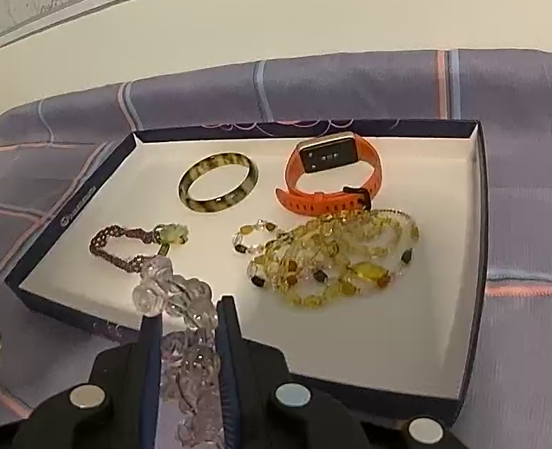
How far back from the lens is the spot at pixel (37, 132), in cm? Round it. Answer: 54 centimeters.
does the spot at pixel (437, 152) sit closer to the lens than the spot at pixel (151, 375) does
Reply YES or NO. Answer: NO.
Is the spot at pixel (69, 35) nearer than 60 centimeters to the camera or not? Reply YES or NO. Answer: YES.
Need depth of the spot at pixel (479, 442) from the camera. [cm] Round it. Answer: 16 centimeters.
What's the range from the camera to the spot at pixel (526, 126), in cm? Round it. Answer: 30 centimeters.
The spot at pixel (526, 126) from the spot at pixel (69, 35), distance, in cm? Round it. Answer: 49 centimeters.
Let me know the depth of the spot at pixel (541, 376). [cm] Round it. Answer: 17 centimeters.
